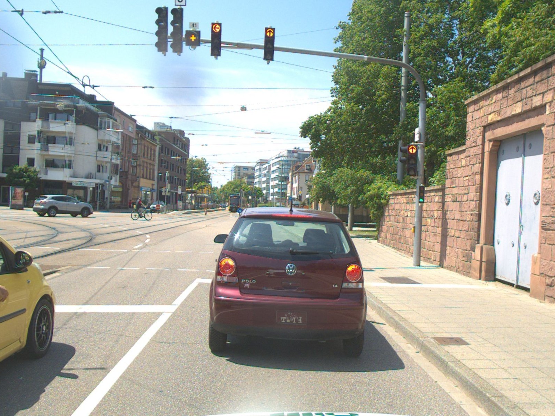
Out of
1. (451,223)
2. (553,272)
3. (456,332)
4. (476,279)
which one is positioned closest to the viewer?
(456,332)

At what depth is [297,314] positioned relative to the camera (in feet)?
17.5

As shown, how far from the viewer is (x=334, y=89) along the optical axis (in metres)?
29.4

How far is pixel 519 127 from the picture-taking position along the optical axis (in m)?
10.7

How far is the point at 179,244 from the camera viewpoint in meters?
20.2

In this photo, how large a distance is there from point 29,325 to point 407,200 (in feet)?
51.0

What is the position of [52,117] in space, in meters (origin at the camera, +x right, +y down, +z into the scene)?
(-29.43, -11.37, 73.57)

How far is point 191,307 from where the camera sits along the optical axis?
8060 mm

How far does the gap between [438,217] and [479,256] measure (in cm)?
342

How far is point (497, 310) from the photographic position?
798 cm

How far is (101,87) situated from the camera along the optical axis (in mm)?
20829

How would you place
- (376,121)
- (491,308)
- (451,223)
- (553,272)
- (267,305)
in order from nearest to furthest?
(267,305) < (491,308) < (553,272) < (451,223) < (376,121)

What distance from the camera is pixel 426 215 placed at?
16679 millimetres

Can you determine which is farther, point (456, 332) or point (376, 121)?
point (376, 121)

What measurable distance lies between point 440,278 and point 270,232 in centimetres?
736

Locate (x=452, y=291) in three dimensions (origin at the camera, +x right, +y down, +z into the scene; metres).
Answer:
(3.13, 1.42, 9.95)

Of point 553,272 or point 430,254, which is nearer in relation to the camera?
point 553,272

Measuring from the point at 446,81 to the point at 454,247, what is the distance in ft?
43.0

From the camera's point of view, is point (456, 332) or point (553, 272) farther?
point (553, 272)

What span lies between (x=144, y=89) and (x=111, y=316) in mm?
15321

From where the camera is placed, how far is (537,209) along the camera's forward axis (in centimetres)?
1026

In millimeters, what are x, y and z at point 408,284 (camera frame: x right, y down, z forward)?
(2579, 1435, 11019)

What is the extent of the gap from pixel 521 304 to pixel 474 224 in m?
4.21
